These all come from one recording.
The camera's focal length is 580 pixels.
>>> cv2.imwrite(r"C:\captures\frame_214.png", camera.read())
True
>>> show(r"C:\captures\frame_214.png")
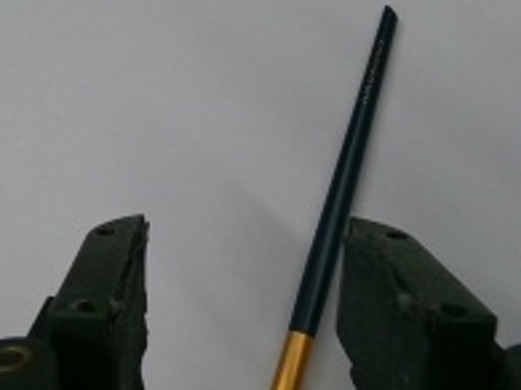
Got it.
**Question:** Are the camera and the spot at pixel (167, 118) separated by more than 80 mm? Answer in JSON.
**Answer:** {"estimate": true}

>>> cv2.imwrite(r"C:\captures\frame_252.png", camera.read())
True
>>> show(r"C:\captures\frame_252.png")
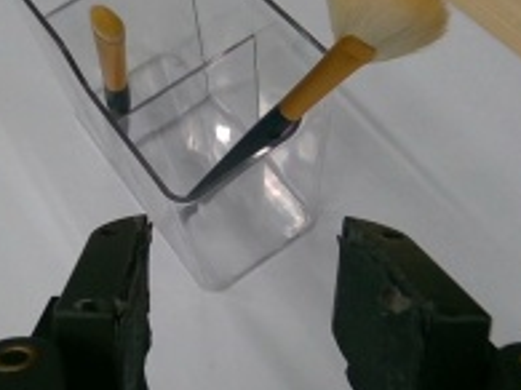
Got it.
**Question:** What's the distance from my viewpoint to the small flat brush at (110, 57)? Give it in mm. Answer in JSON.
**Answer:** {"estimate_mm": 146}

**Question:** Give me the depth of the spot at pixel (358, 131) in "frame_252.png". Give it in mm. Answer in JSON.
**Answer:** {"estimate_mm": 283}

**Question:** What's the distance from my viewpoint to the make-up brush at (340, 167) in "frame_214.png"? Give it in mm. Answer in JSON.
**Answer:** {"estimate_mm": 175}

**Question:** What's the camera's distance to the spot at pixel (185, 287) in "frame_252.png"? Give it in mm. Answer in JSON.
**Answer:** {"estimate_mm": 248}

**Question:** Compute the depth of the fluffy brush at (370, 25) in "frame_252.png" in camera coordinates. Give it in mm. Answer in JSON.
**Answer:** {"estimate_mm": 135}

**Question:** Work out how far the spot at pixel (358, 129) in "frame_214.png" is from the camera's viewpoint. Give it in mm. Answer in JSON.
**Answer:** {"estimate_mm": 179}

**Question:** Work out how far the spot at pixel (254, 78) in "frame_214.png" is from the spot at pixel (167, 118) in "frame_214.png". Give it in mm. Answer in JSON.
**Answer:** {"estimate_mm": 32}

